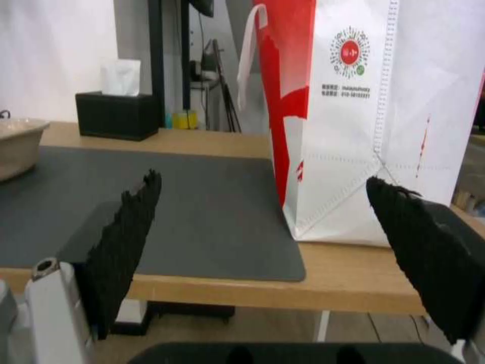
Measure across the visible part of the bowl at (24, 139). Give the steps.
Actual size ~ 11.3 cm
Opposite edges: (24, 118), (24, 172)
Apparent size = 172 - 118 = 54 px
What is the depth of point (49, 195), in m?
0.434
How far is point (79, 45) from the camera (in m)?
0.850
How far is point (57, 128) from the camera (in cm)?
80.7
